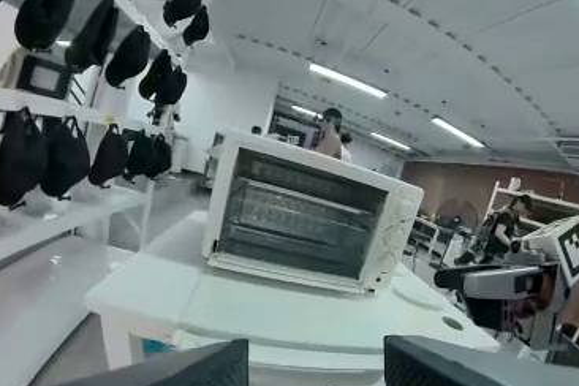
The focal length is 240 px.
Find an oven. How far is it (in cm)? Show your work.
Location: (304, 212)
Edges: (211, 196), (405, 240)
Apparent size = √((405 - 211)² + (240 - 196)²) = 199 px
Real size ≈ 41.4 cm
Distance from the camera = focal length × real size / apparent size = 240 × 41.4 / 199 = 49.9 cm
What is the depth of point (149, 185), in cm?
129.1
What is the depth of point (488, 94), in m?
2.611
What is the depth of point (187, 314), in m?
0.302
